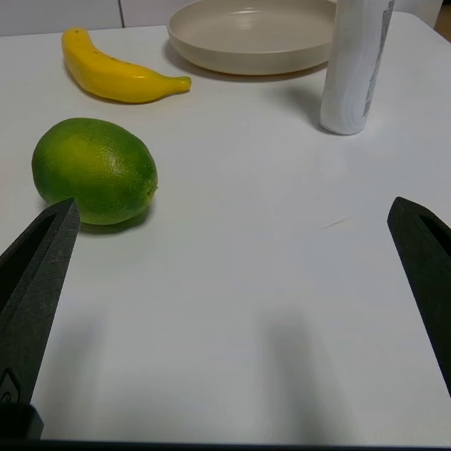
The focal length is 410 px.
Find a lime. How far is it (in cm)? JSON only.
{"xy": [92, 160], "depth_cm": 22.9}
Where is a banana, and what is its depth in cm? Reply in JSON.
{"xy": [117, 80], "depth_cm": 38.3}
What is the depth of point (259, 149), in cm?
32.6
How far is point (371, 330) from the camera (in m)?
0.199
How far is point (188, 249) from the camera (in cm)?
24.7
